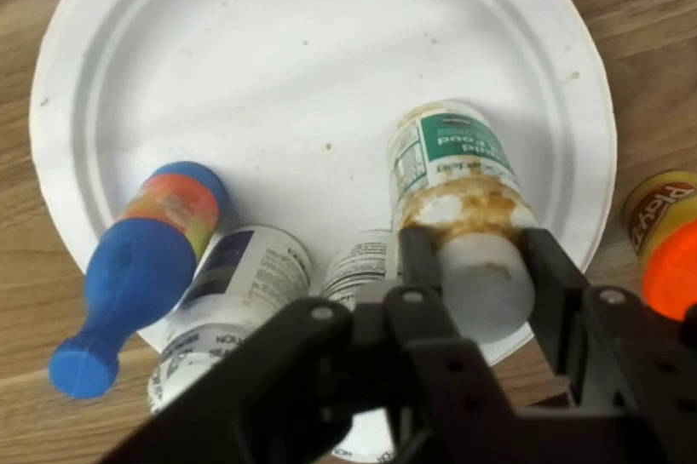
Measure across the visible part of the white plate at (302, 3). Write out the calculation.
Real span: about 20.0 cm
Edges: (36, 74), (604, 74)
Span in the image = 604 - 36 = 568 px
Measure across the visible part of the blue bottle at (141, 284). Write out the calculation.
Real span: about 3.0 cm
Edges: (94, 251), (172, 306)
Span in the image = sqrt((172 - 94)^2 + (306 - 251)^2) = 95 px
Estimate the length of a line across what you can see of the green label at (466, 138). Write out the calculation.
Real span: about 2.6 cm
Edges: (423, 135), (499, 142)
Span in the image = sqrt((499 - 423)^2 + (142 - 135)^2) = 76 px
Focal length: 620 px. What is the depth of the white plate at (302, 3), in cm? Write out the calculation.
Depth = focal length * real span / span in the image = 620 * 20.0 / 568 = 21.8 cm
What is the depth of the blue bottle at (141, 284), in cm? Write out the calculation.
Depth = focal length * real span / span in the image = 620 * 3.0 / 95 = 19.6 cm
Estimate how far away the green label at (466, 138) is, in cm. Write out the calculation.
Depth = focal length * real span / span in the image = 620 * 2.6 / 76 = 21.2 cm
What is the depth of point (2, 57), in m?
0.25
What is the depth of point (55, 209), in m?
0.25
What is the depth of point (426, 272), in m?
0.14
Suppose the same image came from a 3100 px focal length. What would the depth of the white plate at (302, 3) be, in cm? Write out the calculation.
Depth = focal length * real span / span in the image = 3100 * 20.0 / 568 = 109.2 cm
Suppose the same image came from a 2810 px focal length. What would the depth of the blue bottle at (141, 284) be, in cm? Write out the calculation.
Depth = focal length * real span / span in the image = 2810 * 3.0 / 95 = 88.7 cm
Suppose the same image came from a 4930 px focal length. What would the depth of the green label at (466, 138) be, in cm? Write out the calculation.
Depth = focal length * real span / span in the image = 4930 * 2.6 / 76 = 168.7 cm
